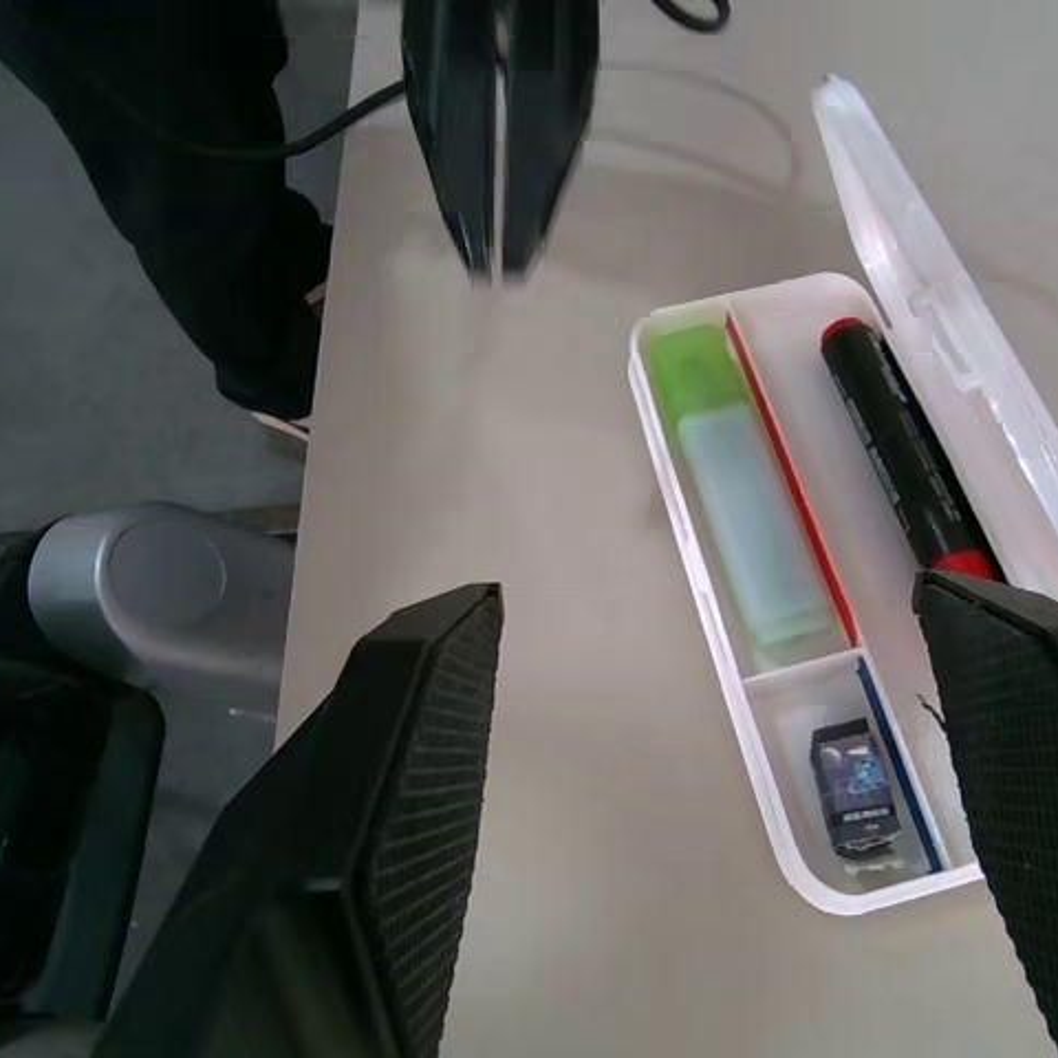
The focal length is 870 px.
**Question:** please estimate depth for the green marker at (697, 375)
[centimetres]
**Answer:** 30.6 cm.

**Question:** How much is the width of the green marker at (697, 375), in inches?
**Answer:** 1.1 in.

